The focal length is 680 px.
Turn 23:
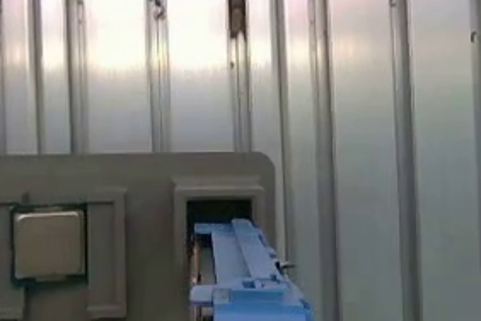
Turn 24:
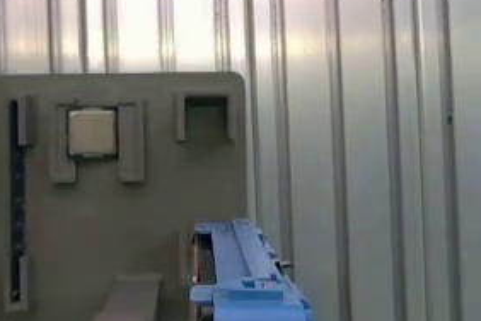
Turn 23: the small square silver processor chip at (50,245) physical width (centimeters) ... 3.3
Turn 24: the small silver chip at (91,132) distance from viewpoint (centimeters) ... 46.7
